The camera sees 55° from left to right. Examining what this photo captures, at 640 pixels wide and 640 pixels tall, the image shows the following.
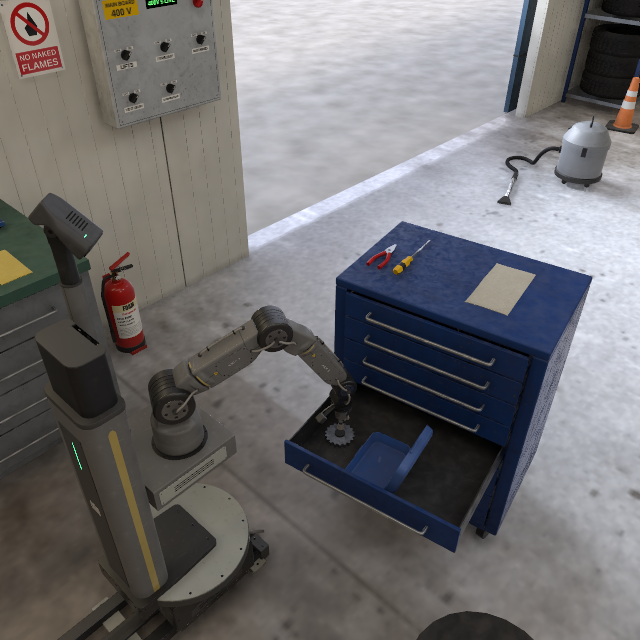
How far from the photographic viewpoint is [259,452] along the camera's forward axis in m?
2.61

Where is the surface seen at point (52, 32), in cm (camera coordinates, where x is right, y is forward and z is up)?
(-108.4, 247.7, 116.5)

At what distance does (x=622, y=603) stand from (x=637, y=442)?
2.637 feet

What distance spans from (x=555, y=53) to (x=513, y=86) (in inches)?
20.64

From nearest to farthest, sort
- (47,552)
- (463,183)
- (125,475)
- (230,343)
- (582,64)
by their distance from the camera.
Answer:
(125,475)
(230,343)
(47,552)
(463,183)
(582,64)

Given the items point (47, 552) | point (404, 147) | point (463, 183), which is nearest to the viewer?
point (47, 552)

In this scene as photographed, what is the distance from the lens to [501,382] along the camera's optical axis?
5.764 ft

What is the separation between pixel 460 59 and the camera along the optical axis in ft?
25.57

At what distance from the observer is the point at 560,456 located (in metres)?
2.60

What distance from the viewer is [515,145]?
5.44 m

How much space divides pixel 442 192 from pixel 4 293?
134.73 inches

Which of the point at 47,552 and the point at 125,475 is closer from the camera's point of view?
the point at 125,475

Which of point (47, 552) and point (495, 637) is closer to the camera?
point (495, 637)

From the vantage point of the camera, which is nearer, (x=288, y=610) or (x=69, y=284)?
(x=69, y=284)

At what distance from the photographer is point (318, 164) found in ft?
16.69

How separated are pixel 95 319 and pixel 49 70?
1.08 meters

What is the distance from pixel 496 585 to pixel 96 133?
8.239 feet

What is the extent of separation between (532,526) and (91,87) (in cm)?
258.9

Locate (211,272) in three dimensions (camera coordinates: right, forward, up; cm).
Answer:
(-66.0, 372.0, 28.9)

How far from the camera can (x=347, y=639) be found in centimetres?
198.5

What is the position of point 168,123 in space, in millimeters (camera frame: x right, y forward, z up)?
(-758, 3060, 983)

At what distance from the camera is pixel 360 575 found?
2.16 metres

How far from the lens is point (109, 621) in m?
2.02
